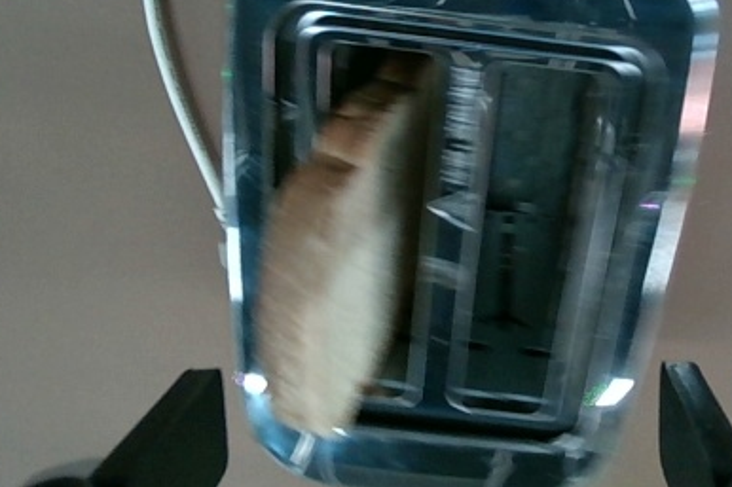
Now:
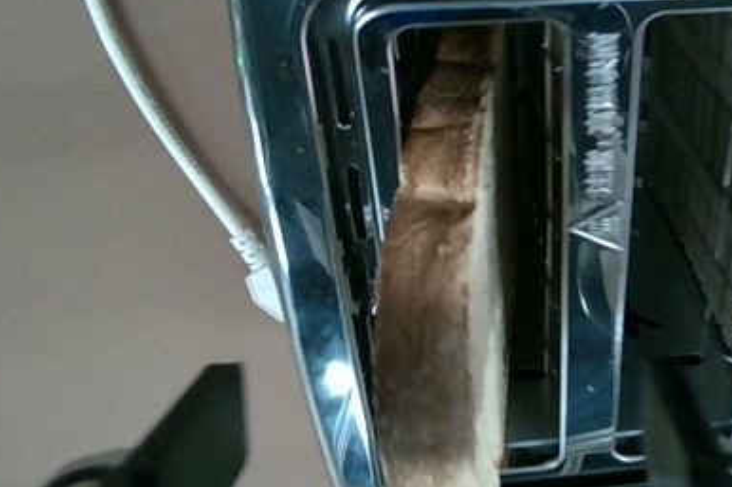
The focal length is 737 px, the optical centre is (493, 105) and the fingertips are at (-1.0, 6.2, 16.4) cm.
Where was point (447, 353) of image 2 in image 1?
[308, 251]
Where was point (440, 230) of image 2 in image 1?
[326, 175]
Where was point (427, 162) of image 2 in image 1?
[337, 135]
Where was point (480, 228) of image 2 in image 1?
[362, 187]
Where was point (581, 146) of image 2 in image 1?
[441, 145]
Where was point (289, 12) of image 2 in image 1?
[263, 18]
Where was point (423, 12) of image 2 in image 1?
[352, 34]
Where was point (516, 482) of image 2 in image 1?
[379, 412]
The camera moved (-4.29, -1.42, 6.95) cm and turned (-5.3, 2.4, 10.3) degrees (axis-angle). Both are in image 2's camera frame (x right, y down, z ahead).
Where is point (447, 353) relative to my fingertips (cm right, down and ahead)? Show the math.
Same point in image 1: (308, 251)
Lens distortion: small
Without the rotation = (308, 251) rotated by (5.3, -2.4, -10.3) degrees = (301, 216)
Shift in x = 301 - 447 = -146 px
Pixels from centre = 301 - 493 = -192 px
Depth = (focal length * move right - pixels from centre * move ahead) / shift = (737 * (-4.29) - (-192) * 6.95) / (-146) = (-3161.73 - (-1334.4)) / (-146) = -1827.33 / (-146) = 12.5 cm
Right of the camera = (x - centre x) * depth / focal length = (447 - 493) * 12.5 / 737 = -0.8 cm
Down from the camera = (y - centre y) * depth / focal length = (353 - 105) * 12.5 / 737 = 4.2 cm
From the fingertips = (right, down, depth) - fingertips = (-0.8, 4.2, 12.5) - (-1.0, 6.2, 16.4) = (0.2, -2.0, -3.9) cm
Is that point where the fingertips would close? no
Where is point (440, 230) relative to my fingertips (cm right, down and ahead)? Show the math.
Same point in image 1: (326, 175)
Lens distortion: small
Without the rotation = (326, 175) rotated by (5.3, -2.4, -10.3) degrees = (304, 139)
Shift in x = 304 - 440 = -136 px
Pixels from centre = 304 - 493 = -189 px
Depth = (focal length * move right - pixels from centre * move ahead) / shift = (737 * (-4.29) - (-189) * 6.95) / (-136) = (-3161.73 - (-1313.55)) / (-136) = -1848.18 / (-136) = 13.6 cm
Right of the camera = (x - centre x) * depth / focal length = (440 - 493) * 13.6 / 737 = -1.0 cm
Down from the camera = (y - centre y) * depth / focal length = (230 - 105) * 13.6 / 737 = 2.3 cm
From the fingertips = (right, down, depth) - fingertips = (-1.0, 2.3, 13.6) - (-1.0, 6.2, 16.4) = (0.0, -3.9, -2.8) cm
Is that point where the fingertips would close? no
